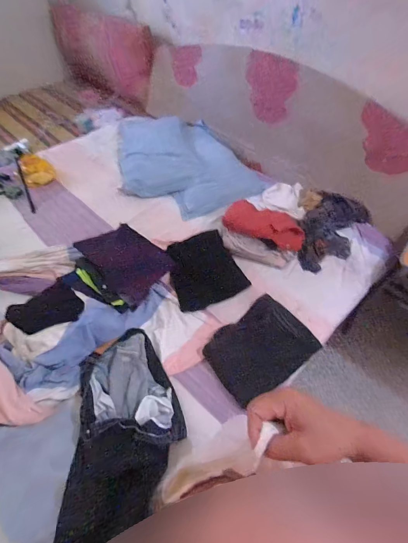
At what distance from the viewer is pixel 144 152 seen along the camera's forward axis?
4.886ft

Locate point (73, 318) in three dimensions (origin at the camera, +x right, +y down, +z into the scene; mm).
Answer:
(-414, 151, 858)

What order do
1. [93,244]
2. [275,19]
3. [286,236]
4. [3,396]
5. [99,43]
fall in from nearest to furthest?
[3,396] < [93,244] < [286,236] < [275,19] < [99,43]

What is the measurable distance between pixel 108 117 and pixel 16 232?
4.411 feet

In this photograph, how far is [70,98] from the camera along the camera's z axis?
2.250 m

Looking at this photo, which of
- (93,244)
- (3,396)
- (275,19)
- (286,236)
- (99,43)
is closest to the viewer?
(3,396)

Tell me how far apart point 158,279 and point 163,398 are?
420 millimetres

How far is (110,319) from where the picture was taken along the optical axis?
907 millimetres

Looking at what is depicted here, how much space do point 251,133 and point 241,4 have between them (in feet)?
1.939

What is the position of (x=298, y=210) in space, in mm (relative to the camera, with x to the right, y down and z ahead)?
(440, -286, 1258)

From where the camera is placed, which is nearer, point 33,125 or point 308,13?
point 308,13

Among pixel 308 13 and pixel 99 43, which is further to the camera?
pixel 99 43

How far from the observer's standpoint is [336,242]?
1154mm

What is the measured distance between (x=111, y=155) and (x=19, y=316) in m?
1.183

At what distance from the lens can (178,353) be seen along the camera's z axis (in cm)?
89.1

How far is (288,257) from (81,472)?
95.5 cm

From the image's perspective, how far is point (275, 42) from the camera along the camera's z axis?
135.0 centimetres

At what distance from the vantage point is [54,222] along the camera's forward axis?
1246 millimetres

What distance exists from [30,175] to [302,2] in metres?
1.512

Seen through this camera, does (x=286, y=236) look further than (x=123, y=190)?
No

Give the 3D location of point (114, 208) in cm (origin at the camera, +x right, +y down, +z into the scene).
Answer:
(-43.1, -30.7, 130.9)

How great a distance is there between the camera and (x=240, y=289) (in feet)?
3.441

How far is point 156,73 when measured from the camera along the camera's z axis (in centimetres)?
187.4
